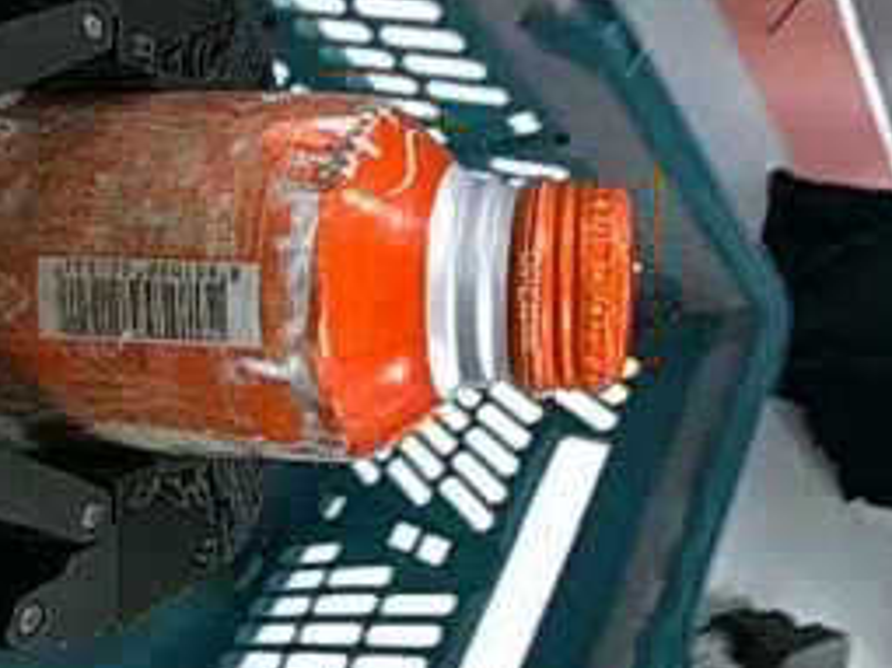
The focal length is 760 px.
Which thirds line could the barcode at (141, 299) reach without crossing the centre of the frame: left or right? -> left
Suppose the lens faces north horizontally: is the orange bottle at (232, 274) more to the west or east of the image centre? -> west
